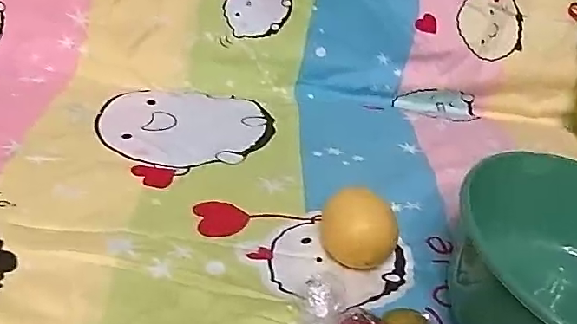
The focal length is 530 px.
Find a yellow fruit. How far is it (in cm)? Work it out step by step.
Location: (356, 222)
Opposite edges: (359, 186), (359, 268)
Span in the image = 268 - 186 = 82 px
Actual span ≈ 5.5 cm
Distance from the camera = focal length · actual span / span in the image = 530 · 5.5 / 82 = 35.5 cm
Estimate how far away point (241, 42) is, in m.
0.578
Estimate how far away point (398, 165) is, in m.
0.468
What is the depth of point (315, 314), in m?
0.298
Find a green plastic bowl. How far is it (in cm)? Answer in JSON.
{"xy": [567, 268], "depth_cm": 35.6}
